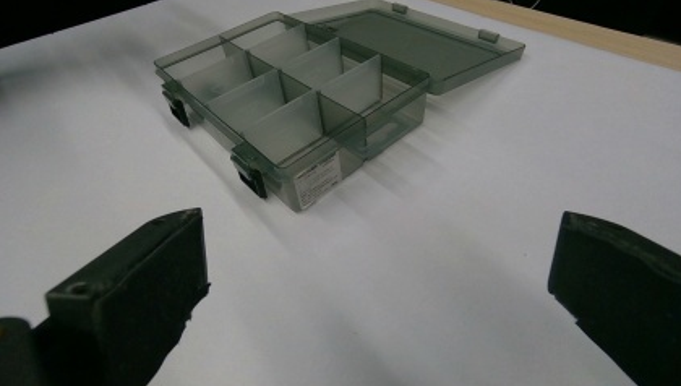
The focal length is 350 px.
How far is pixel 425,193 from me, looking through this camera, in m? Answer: About 0.232 meters from the camera.
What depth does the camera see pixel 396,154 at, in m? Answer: About 0.258 meters.
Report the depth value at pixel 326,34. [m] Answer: Close to 0.309 meters.
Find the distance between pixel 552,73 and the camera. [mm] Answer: That's 309 millimeters.
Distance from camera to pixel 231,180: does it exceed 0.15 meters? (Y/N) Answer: Y
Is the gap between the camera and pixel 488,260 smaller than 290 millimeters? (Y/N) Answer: Y
